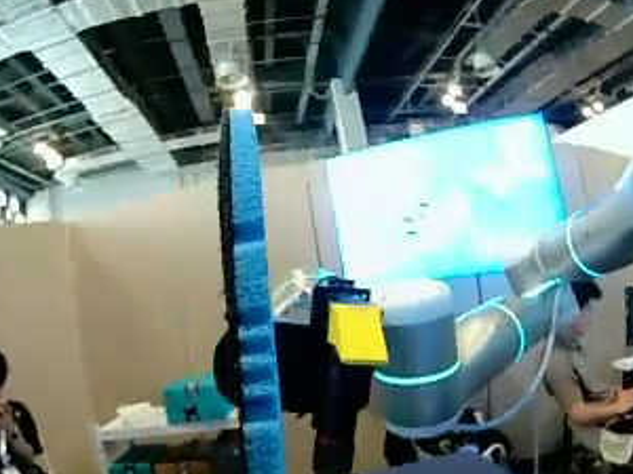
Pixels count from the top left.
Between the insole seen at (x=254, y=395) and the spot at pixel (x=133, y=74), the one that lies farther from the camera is the spot at pixel (x=133, y=74).
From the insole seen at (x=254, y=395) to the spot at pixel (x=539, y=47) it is 21 feet.
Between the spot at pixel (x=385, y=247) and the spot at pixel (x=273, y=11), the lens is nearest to the spot at pixel (x=385, y=247).
